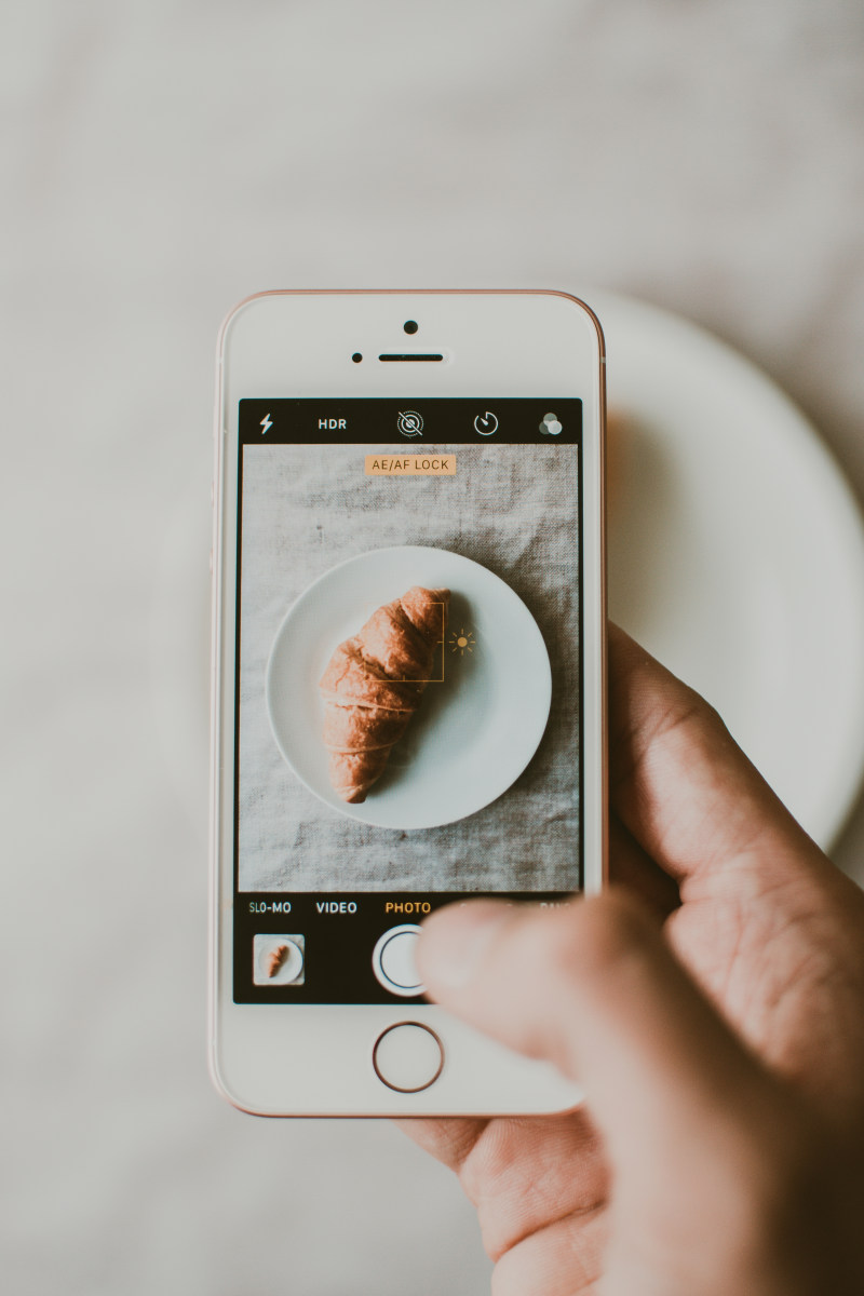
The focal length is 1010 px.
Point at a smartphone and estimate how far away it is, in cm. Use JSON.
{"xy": [397, 679], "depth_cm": 14.7}
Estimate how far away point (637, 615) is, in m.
0.18
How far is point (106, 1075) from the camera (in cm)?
19.7
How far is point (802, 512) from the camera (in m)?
0.18
